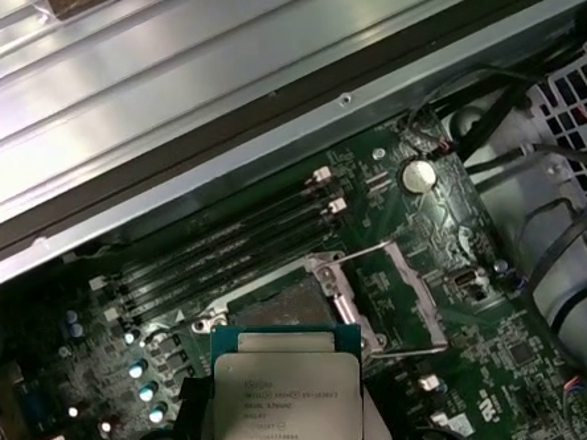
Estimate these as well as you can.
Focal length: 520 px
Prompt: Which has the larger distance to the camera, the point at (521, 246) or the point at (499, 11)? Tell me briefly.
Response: the point at (521, 246)

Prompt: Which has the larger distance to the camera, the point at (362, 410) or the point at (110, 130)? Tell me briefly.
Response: the point at (110, 130)

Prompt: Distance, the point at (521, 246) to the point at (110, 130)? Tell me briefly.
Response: About 0.282 m.

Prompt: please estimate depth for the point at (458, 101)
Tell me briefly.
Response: 0.348 m or so.

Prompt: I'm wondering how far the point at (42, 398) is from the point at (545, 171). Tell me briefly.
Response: ~0.347 m

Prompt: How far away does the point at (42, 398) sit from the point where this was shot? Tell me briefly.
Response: About 0.311 m.

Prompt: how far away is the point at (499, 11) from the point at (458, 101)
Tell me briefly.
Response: I get 0.170 m.

